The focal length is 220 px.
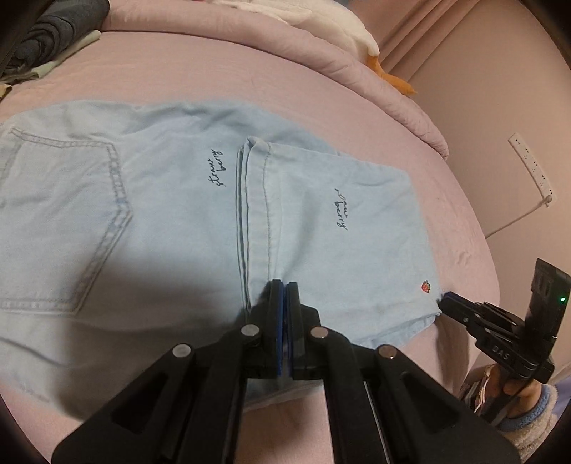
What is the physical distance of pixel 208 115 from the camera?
0.447 feet

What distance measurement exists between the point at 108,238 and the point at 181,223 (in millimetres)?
40

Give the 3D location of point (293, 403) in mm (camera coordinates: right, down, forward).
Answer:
(4, 90, 89)

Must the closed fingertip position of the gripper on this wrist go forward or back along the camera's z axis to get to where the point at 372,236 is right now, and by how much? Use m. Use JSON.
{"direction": "forward", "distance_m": 0.037}

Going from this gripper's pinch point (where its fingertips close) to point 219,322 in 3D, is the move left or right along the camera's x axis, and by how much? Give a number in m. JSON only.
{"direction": "left", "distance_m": 0.031}

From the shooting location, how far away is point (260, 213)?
12.8 centimetres

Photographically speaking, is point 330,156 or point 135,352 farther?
point 330,156

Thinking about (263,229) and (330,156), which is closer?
(263,229)

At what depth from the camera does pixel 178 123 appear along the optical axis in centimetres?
12.3

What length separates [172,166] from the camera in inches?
4.40

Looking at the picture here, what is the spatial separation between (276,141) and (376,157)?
199 mm

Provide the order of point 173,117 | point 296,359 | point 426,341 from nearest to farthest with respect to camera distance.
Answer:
1. point 296,359
2. point 173,117
3. point 426,341

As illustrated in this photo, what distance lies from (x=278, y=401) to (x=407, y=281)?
0.14 meters

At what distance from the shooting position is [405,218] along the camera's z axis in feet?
0.67

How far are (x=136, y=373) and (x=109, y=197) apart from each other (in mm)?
83

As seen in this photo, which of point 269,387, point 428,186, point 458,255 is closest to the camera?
point 269,387

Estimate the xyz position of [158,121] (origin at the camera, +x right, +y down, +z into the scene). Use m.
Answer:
(-0.086, -0.074, 0.115)

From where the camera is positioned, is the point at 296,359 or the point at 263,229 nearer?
the point at 296,359

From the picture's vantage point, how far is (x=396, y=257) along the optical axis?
0.565ft

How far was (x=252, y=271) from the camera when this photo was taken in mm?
111

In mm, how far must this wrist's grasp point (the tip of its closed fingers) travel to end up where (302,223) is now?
43

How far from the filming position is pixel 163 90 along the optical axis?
6.23 inches

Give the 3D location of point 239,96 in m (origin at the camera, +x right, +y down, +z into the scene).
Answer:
(-0.052, -0.151, 0.207)

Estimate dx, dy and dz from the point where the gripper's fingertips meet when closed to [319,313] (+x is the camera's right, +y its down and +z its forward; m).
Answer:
(0.019, 0.011, -0.013)

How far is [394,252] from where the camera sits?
173 mm

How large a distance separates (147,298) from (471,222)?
2.380 ft

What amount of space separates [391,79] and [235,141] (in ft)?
2.59
